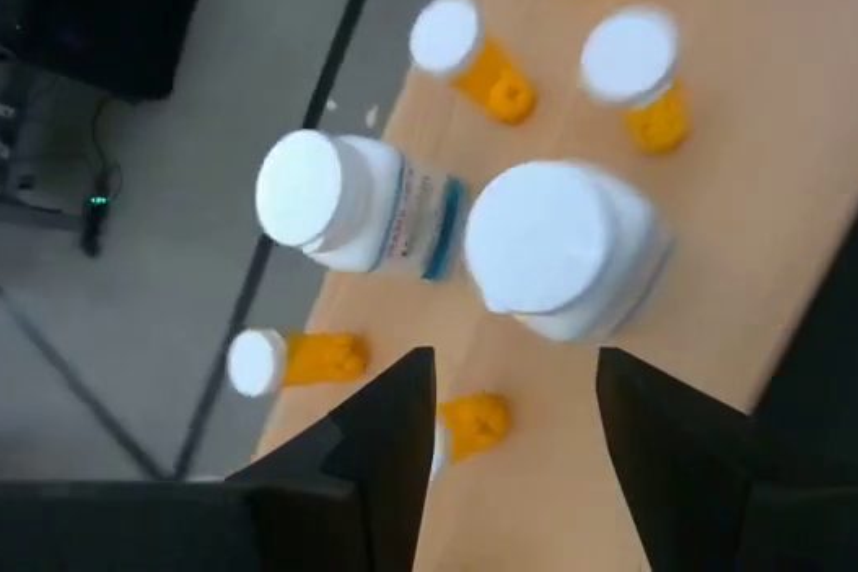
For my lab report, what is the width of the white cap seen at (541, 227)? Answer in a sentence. The real width of the white cap seen at (541, 227) is roughly 3.6 centimeters.
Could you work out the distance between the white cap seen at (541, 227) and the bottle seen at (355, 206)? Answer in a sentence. The real-world distance between the white cap seen at (541, 227) and the bottle seen at (355, 206) is approximately 6.9 centimeters.
